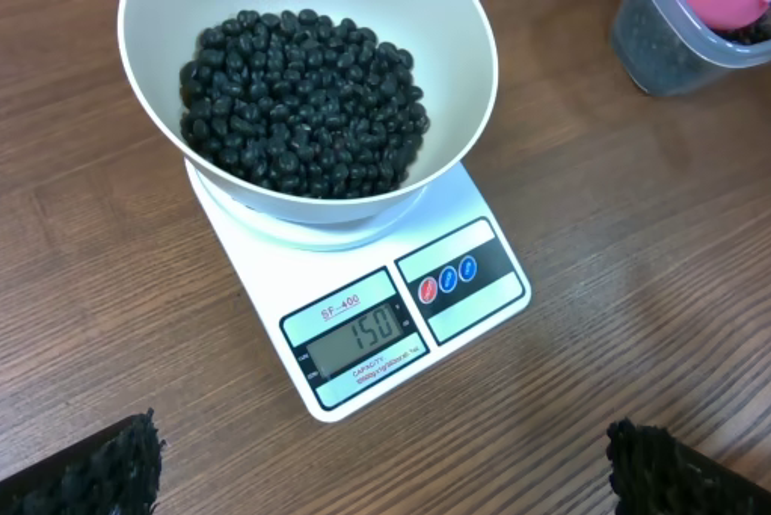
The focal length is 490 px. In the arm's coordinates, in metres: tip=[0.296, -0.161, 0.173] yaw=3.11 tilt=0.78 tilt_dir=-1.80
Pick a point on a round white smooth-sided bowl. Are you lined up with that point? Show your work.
Round white smooth-sided bowl: pixel (438, 29)
Spot straight below the gripper: (331, 434)
Gap right in the image ≈ 0.043 m
Gap up in the image ≈ 0.212 m
Image right, in the arm's axes = (cos(yaw), sin(yaw)) = (cos(3.11), sin(3.11)) = (-1.000, 0.032)
Image up, in the arm's axes = (-sin(yaw), cos(yaw)) = (-0.032, -1.000)
Move = gap right · image right + gap up · image up = 0.043 · (-1.000, 0.032) + 0.212 · (-0.032, -1.000) = (-0.050, -0.211) m
Goal = tip + move = (0.296, -0.161) + (-0.050, -0.211) = (0.246, -0.372) m
Length of the move = √((-0.050)² + (-0.211)²) = 0.217 m
Lined up (within 0.02 m)? 0.217 ≥ 0.02, so no
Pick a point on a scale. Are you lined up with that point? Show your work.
Scale: pixel (382, 289)
Spot straight below the gripper: (331, 434)
Gap right in the image ≈ 0.024 m
Gap up in the image ≈ 0.079 m
Image right, in the arm's axes = (cos(yaw), sin(yaw)) = (cos(3.11), sin(3.11)) = (-1.000, 0.032)
Image up, in the arm's axes = (-sin(yaw), cos(yaw)) = (-0.032, -1.000)
Move = gap right · image right + gap up · image up = 0.024 · (-1.000, 0.032) + 0.079 · (-0.032, -1.000) = (-0.027, -0.078) m
Goal = tip + move = (0.296, -0.161) + (-0.027, -0.078) = (0.269, -0.239) m
Length of the move = √((-0.027)² + (-0.078)²) = 0.083 m
Lined up (within 0.02 m)? 0.083 ≥ 0.02, so no
